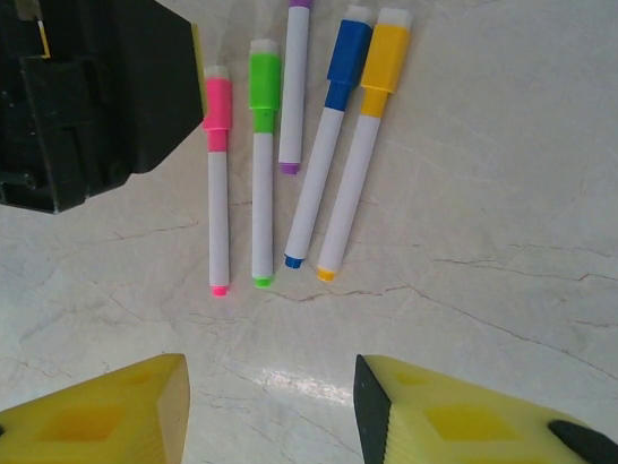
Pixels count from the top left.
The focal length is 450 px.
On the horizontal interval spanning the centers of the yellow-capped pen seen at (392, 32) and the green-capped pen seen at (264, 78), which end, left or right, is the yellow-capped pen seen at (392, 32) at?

right

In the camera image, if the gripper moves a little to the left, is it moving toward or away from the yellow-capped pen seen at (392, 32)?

away from

